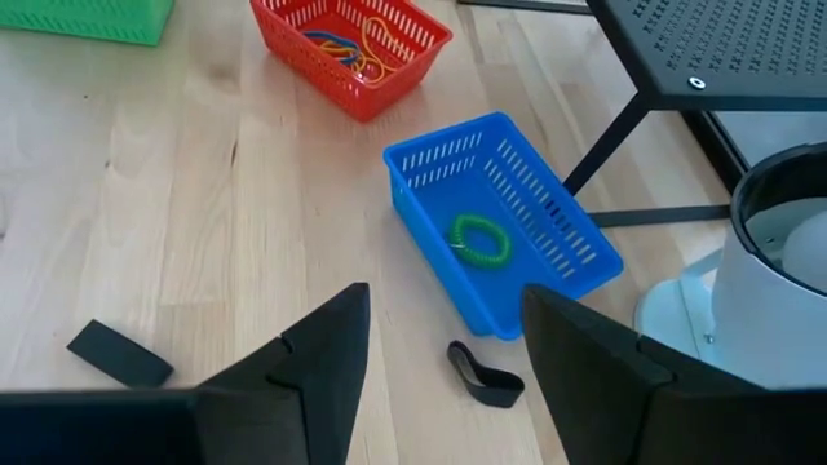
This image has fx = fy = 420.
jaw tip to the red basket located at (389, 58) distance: 370 millimeters.
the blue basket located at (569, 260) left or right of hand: Right.
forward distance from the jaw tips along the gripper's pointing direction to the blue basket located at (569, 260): 197 millimeters.
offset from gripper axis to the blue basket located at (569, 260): Right by 110 millimeters; down by 80 millimeters.
